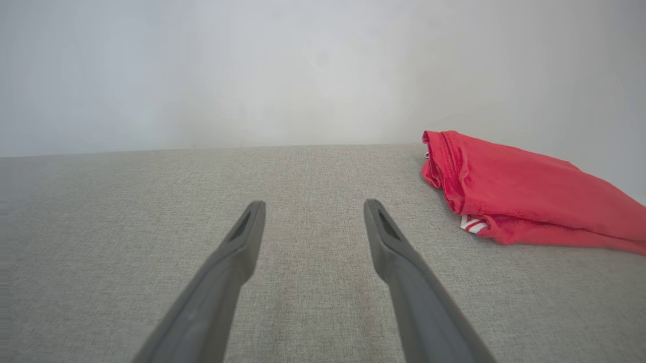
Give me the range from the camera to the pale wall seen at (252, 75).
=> 17.5 in
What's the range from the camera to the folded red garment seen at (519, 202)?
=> 8.3 in
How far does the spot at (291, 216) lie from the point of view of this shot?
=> 9.1 in
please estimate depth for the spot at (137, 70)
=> 17.1 in
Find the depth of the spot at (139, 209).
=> 9.4 in
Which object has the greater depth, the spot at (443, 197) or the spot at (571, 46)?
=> the spot at (571, 46)
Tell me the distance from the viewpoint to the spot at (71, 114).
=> 18.7 in
